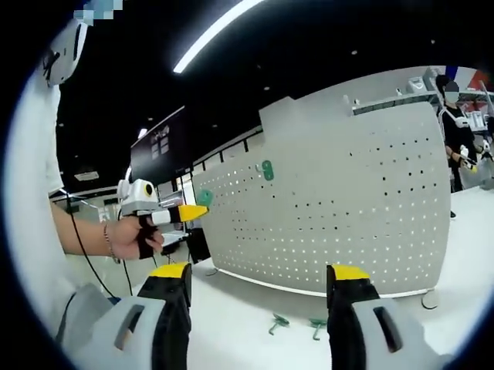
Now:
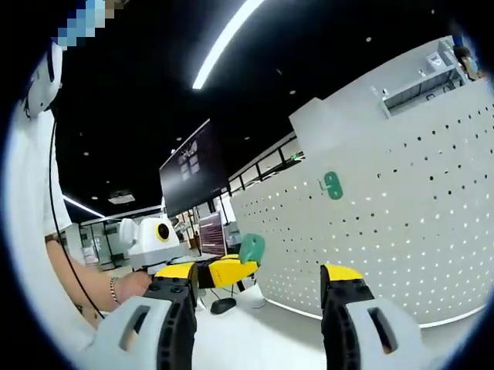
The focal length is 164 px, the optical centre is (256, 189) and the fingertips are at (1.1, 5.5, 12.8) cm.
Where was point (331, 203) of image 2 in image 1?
[266, 184]
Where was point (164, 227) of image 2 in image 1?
[149, 187]
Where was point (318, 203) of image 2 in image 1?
[257, 183]
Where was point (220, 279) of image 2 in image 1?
[183, 215]
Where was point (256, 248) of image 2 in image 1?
[207, 198]
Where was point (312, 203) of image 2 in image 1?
[253, 182]
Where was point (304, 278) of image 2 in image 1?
[251, 252]
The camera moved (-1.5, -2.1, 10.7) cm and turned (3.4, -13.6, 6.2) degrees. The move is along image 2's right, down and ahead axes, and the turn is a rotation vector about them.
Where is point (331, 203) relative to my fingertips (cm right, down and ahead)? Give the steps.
Match in image 1: (266, 184)
Lens distortion: too large to triangulate
Depth by eye: about 24.8 cm
Right of the camera: about 12.3 cm
Down from the camera: about 2.2 cm
Offset = (right, down, depth) - fingertips = (12.3, 2.2, 24.8) - (1.1, 5.5, 12.8) = (11.2, -3.3, 12.0) cm
Between the fingers? no
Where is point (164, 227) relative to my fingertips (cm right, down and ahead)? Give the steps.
Match in image 1: (149, 187)
Lens distortion: too large to triangulate
Depth by eye: about 19.8 cm
Right of the camera: about -12.8 cm
Down from the camera: about 5.3 cm
Offset = (right, down, depth) - fingertips = (-12.8, 5.3, 19.8) - (1.1, 5.5, 12.8) = (-13.9, -0.2, 7.0) cm
Between the fingers? no
